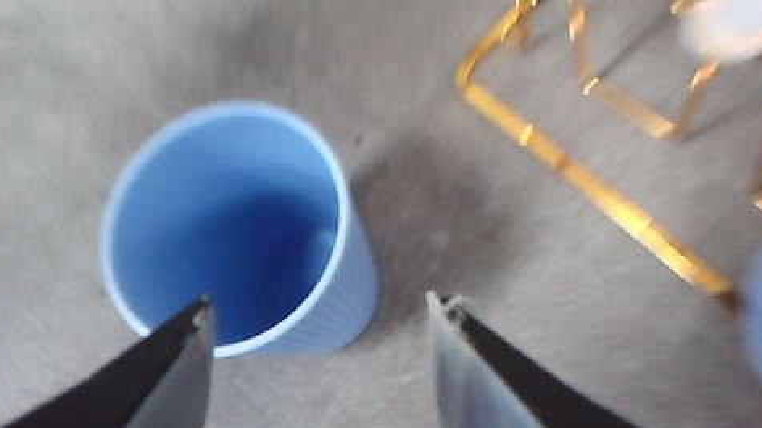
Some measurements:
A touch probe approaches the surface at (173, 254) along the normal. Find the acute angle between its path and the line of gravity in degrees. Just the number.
80

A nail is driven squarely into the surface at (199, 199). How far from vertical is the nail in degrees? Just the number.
82

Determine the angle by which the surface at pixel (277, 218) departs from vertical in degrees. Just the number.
6

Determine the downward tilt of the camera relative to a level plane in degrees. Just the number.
69

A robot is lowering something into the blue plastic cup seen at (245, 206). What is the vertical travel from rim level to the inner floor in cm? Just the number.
10.3

